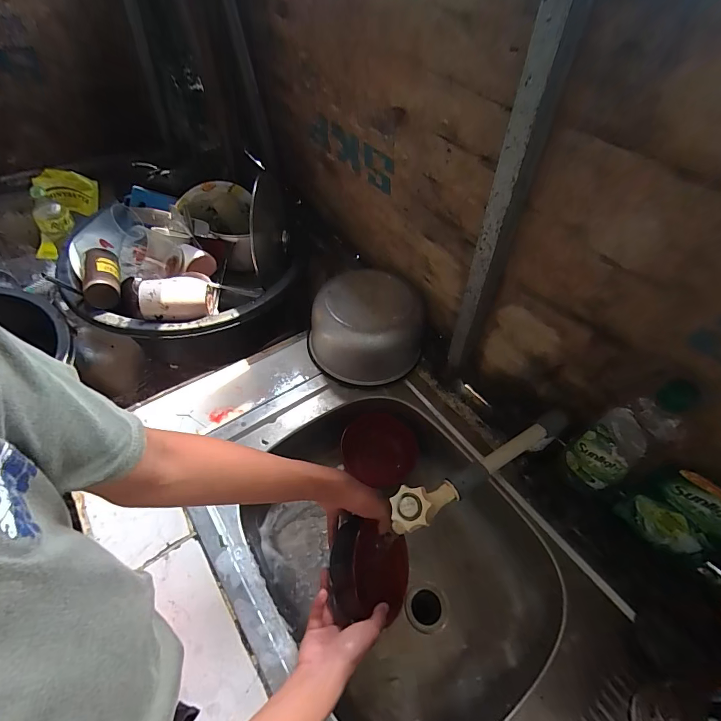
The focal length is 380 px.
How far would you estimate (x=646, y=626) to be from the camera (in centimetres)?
50.8

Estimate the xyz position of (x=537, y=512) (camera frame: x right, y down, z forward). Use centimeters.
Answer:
(28.0, 24.1, 60.1)

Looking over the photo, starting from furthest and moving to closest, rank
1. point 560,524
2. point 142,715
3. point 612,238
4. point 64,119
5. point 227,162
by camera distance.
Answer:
point 227,162, point 64,119, point 560,524, point 612,238, point 142,715

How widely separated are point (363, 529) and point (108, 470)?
0.358 m

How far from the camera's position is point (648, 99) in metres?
0.324

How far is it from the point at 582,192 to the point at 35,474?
1.722ft

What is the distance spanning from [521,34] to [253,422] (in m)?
0.631

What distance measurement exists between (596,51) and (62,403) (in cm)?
50.3

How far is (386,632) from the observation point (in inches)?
23.80

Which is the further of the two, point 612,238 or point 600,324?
point 600,324

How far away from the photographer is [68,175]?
3.633 feet

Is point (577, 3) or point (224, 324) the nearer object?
point (577, 3)

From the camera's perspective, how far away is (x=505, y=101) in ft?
1.394

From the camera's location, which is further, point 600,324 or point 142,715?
point 600,324

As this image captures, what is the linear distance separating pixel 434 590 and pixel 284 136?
109.9 centimetres

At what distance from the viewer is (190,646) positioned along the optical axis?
0.469 metres

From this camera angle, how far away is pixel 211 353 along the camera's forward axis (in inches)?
38.17

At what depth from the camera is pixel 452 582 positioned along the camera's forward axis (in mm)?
646

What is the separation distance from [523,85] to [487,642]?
0.730m

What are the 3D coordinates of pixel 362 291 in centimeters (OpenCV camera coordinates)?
(0.2, -13.1, 71.8)

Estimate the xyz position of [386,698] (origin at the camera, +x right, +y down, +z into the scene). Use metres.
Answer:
(0.037, 0.478, 0.536)

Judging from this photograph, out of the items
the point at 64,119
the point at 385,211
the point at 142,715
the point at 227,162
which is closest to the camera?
the point at 142,715

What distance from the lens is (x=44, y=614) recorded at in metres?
0.190
